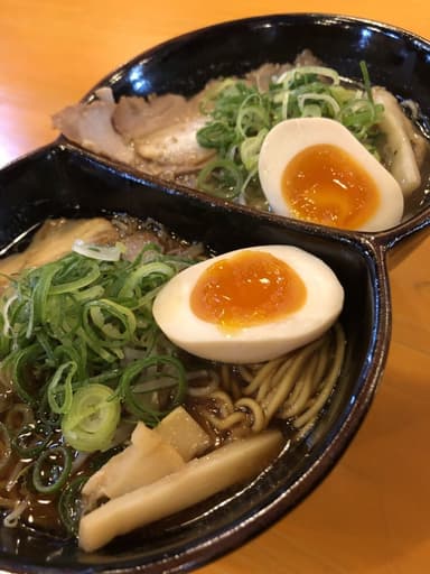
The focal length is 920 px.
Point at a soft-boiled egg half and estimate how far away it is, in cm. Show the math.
Position in the image: (249, 304)
Opposite edges: (155, 317), (343, 290)
Size in the image = sqrt((343 - 155)^2 + (317 - 290)^2) = 190 px
True size ≈ 5.4 cm
Depth = focal length * true size / size in the image = 920 * 5.4 / 190 = 26.1 cm
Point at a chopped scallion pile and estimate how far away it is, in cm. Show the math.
Position in the image: (267, 111)
Opposite edges: (197, 178), (367, 82)
Size in the image = sqrt((367 - 197)^2 + (178 - 82)^2) = 195 px
True size ≈ 7.1 cm
Depth = focal length * true size / size in the image = 920 * 7.1 / 195 = 33.5 cm
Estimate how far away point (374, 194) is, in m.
0.296
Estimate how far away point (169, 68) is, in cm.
37.0
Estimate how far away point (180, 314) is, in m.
0.264
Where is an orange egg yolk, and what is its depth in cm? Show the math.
Position in the image: (246, 290)
Opposite edges: (190, 298), (304, 283)
Size in the image = sqrt((304 - 190)^2 + (298 - 283)^2) = 115 px
True size ≈ 3.3 cm
Depth = focal length * true size / size in the image = 920 * 3.3 / 115 = 26.4 cm
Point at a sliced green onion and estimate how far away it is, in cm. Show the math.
Position in the image: (153, 375)
Opposite edges: (129, 409), (178, 361)
Size in the image = sqrt((178 - 129)^2 + (409 - 361)^2) = 69 px
True size ≈ 1.9 cm
Depth = focal length * true size / size in the image = 920 * 1.9 / 69 = 25.3 cm
